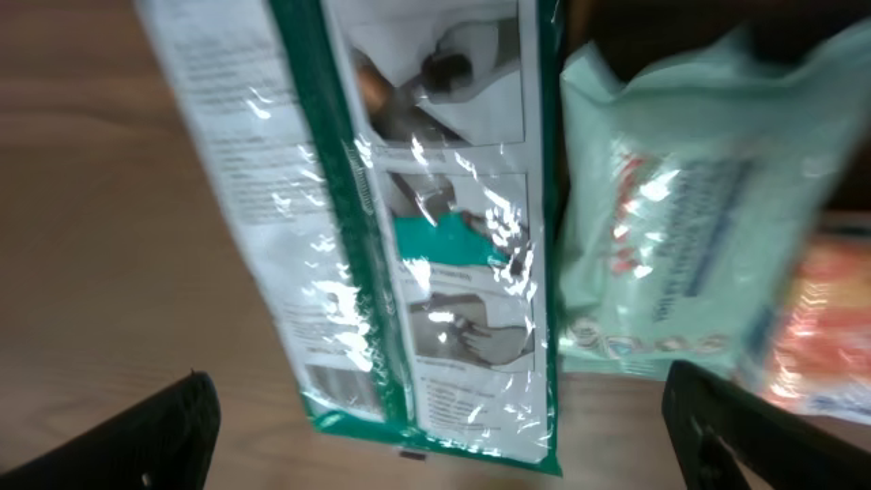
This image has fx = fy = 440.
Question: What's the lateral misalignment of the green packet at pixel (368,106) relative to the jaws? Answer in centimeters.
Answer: Left by 2.0cm

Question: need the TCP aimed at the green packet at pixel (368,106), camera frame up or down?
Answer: Up

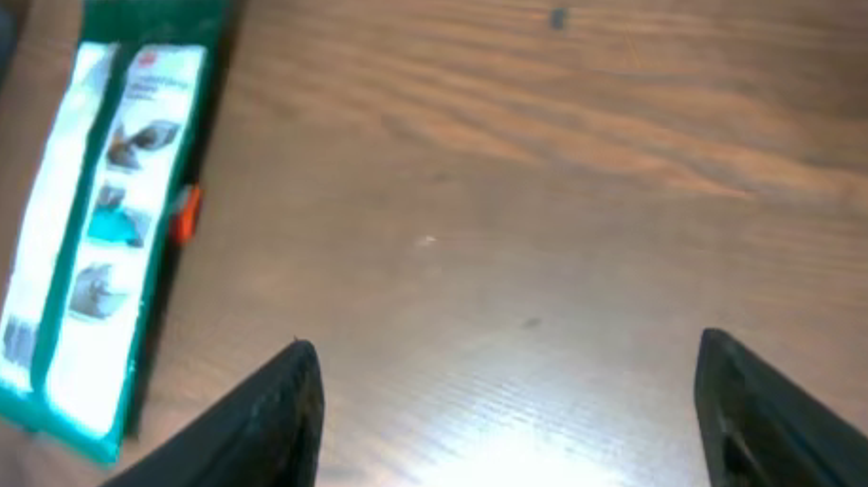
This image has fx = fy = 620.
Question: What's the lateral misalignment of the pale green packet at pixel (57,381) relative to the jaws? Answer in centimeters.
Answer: Left by 27.8cm

